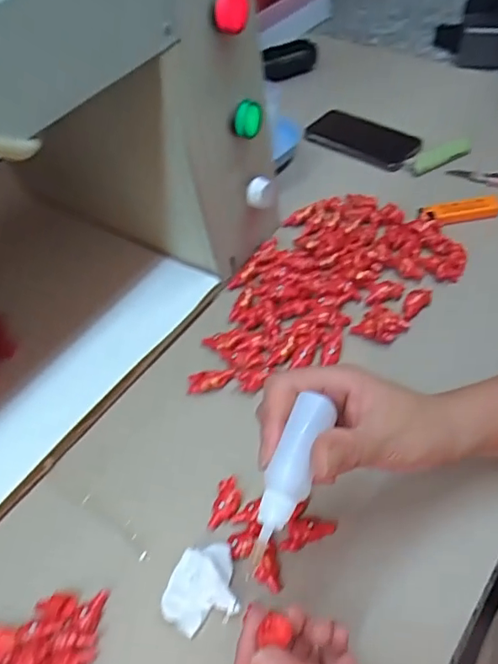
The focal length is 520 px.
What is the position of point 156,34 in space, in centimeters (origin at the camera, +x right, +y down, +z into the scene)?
(-5.9, -19.3, 36.1)

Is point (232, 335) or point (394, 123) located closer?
point (232, 335)

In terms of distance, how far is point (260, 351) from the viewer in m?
0.453

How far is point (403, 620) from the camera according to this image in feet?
1.051

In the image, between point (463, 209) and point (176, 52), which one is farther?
point (463, 209)

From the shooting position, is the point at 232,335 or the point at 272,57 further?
the point at 272,57

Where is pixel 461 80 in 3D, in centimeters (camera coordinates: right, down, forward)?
(31.4, -36.8, 77.4)

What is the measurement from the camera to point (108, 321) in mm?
496

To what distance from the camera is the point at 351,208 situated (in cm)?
56.9

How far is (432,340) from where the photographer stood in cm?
67.7

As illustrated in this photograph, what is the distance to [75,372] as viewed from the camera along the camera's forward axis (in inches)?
18.11

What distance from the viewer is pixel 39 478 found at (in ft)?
1.324

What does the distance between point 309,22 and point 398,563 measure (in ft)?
2.828

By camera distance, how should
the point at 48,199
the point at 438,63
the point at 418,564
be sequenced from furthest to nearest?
the point at 438,63 > the point at 48,199 > the point at 418,564

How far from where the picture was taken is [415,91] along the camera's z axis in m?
0.789

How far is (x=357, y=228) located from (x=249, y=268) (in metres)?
0.120

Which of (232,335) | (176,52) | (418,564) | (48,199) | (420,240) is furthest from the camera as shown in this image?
(48,199)

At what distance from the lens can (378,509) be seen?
1.147 ft

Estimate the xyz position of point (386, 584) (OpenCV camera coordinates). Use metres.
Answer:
(0.093, 0.171, 0.332)

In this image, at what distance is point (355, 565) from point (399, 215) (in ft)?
1.168

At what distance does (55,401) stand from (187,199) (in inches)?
8.08

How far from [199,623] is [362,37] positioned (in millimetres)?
890

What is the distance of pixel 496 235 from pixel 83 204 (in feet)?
1.552
